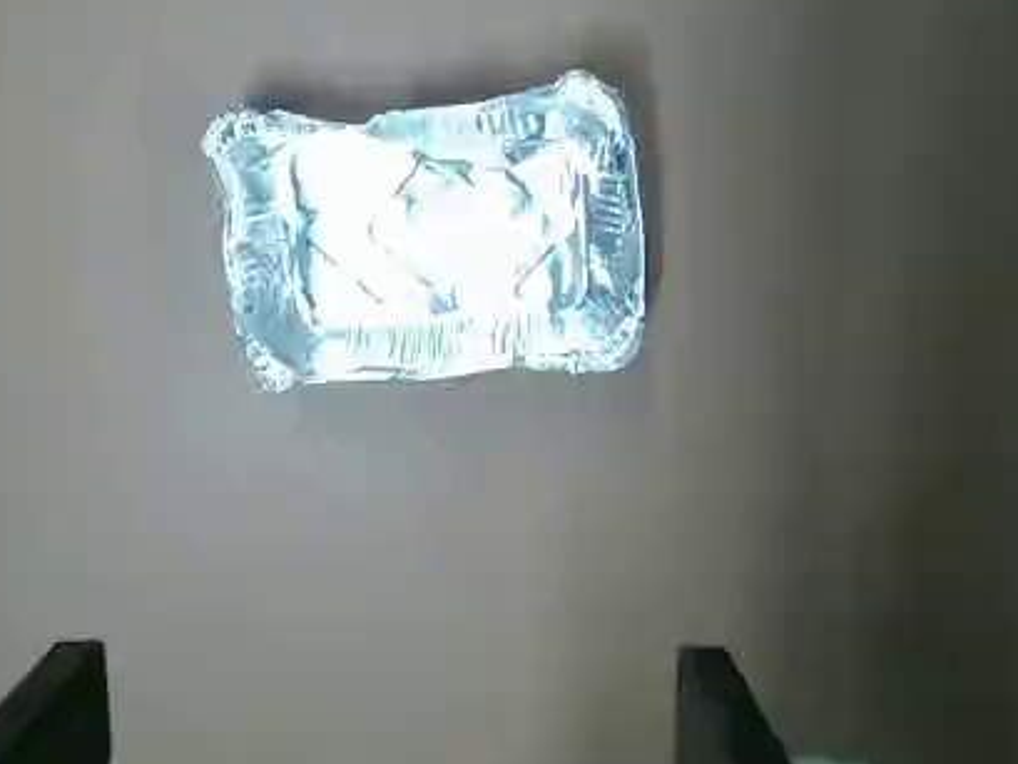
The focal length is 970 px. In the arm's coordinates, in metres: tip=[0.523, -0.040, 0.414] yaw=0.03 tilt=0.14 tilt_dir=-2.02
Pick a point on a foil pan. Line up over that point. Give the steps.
Foil pan: pixel (454, 240)
Where the gripper would land: (491, 260)
Gap right in the image ≈ -0.021 m
Gap up in the image ≈ 0.013 m
Image right, in the arm's axes = (cos(yaw), sin(yaw)) = (cos(0.03), sin(0.03)) = (1.000, 0.030)
Image up, in the arm's axes = (-sin(yaw), cos(yaw)) = (-0.030, 1.000)
Move = gap right · image right + gap up · image up = -0.021 · (1.000, 0.030) + 0.013 · (-0.030, 1.000) = (-0.021, 0.012) m
Target = tip + move = (0.523, -0.040) + (-0.021, 0.012) = (0.502, -0.028) m
Length of the move = √((-0.021)² + 0.012²) = 0.024 m
Lined up already (within 0.02 m)? 0.024 ≥ 0.02, so no
